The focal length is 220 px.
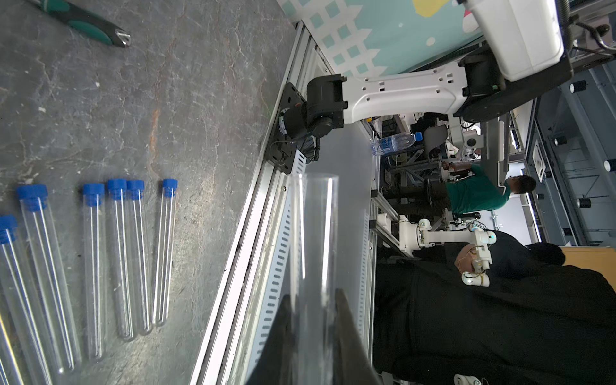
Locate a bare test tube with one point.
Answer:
(315, 233)

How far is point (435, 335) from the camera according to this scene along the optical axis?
0.68 meters

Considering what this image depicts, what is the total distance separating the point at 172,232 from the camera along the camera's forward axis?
0.27 meters

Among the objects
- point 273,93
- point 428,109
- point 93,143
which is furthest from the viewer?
point 273,93

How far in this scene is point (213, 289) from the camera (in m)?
0.31

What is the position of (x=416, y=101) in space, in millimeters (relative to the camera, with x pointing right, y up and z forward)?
(173, 131, 351)

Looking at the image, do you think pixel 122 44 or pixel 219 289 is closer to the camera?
pixel 122 44

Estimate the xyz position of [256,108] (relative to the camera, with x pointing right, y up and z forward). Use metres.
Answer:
(-0.104, 0.142, 0.412)

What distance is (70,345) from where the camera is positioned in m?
0.20

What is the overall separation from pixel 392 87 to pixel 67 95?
40.9 centimetres

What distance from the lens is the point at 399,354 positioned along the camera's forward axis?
73.1cm

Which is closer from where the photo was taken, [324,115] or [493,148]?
[324,115]

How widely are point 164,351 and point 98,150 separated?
0.23 meters

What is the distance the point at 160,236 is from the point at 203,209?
0.06m

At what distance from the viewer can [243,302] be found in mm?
343

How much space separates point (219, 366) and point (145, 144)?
0.30 m

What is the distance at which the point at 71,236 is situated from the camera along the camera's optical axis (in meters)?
0.20

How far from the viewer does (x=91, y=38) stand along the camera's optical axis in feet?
0.77
